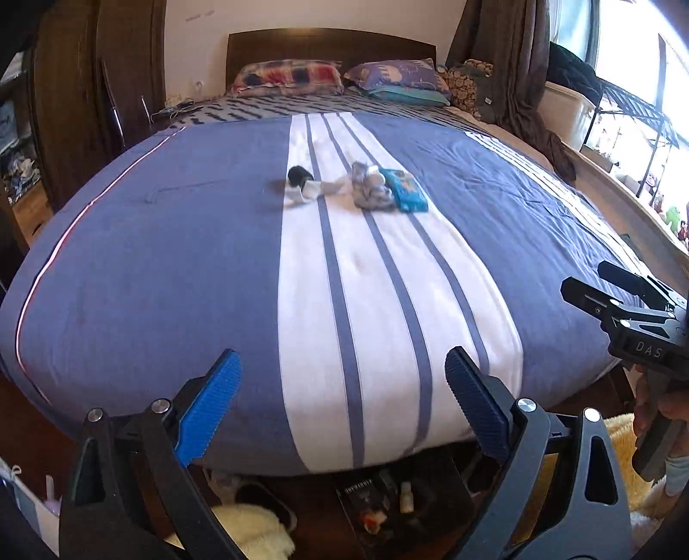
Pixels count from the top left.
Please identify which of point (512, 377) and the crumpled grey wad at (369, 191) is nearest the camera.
point (512, 377)

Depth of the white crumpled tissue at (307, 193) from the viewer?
32.3 centimeters

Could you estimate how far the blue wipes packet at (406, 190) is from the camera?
31.7 centimeters

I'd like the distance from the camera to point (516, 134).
105.5 centimeters

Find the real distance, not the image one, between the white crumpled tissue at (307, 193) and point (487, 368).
28.0 centimeters

